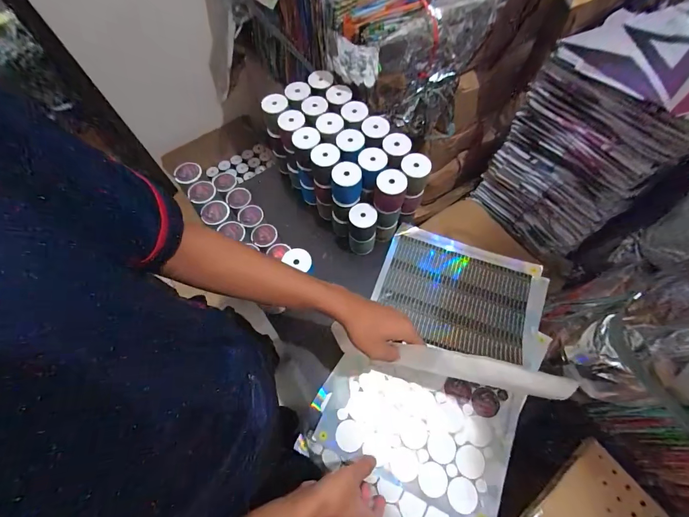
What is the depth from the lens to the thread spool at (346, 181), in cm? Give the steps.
Edge pixels: (346, 161), (346, 207)
True size across the view ~ 9.1 cm
Apparent size = 207 - 161 = 46 px
Focal length ~ 310 px
Distance from the camera = focal length * true size / apparent size = 310 * 9.1 / 46 = 61.3 cm
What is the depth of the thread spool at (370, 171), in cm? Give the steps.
Edge pixels: (372, 147), (372, 190)
True size across the view ~ 8.5 cm
Apparent size = 190 - 147 = 43 px
Distance from the camera = focal length * true size / apparent size = 310 * 8.5 / 43 = 61.3 cm
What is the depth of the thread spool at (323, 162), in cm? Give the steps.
Edge pixels: (325, 142), (325, 186)
True size across the view ~ 8.7 cm
Apparent size = 186 - 142 = 44 px
Distance from the camera = focal length * true size / apparent size = 310 * 8.7 / 44 = 61.3 cm
